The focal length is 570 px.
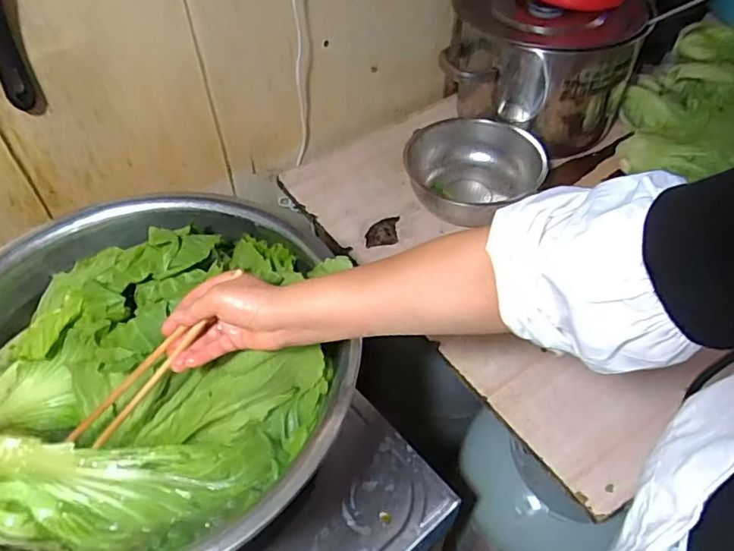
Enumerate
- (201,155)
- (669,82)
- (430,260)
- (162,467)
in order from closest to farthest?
(430,260), (162,467), (201,155), (669,82)

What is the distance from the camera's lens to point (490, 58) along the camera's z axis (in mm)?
962

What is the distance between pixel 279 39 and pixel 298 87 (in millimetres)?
102

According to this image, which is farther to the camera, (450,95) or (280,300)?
(450,95)

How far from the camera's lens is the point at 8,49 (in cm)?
64.9

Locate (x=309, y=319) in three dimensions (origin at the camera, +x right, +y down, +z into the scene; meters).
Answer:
(-0.048, 0.037, 0.470)

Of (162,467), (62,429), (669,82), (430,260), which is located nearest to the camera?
(430,260)

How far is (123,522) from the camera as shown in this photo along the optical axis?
52.1cm

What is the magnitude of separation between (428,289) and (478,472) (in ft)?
1.680

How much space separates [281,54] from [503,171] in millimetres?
414

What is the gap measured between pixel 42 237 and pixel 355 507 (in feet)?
1.606

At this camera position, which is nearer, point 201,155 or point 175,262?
point 175,262

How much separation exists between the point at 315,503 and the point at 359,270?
361 millimetres

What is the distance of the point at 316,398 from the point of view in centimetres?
56.5

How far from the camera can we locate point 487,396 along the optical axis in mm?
714

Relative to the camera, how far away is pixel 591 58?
0.851 m

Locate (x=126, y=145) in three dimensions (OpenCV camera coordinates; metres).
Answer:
(-0.347, -0.188, 0.817)

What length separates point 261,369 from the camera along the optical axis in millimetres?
561

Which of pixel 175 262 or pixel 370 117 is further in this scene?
pixel 370 117

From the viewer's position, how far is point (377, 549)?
63.4cm

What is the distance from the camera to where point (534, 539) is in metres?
0.794

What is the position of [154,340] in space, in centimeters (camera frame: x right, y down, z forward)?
(-20.1, 6.1, 53.7)

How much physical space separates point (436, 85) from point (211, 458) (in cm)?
85.7
